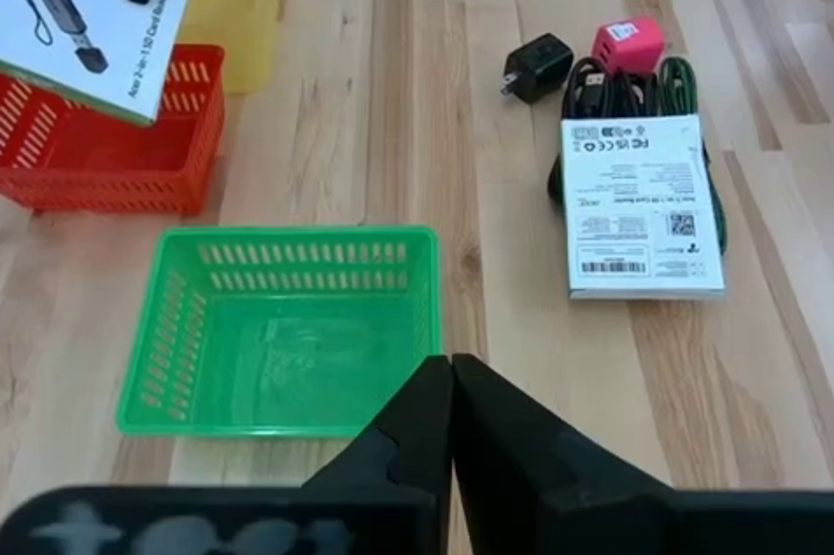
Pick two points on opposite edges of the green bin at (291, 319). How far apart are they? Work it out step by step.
Physical span ≈ 15.1 cm
Opposite edges: (137, 330), (440, 330)
Span in the image = 440 - 137 = 303 px
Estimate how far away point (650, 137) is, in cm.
35.1
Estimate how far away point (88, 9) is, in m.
0.297
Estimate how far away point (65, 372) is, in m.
0.331
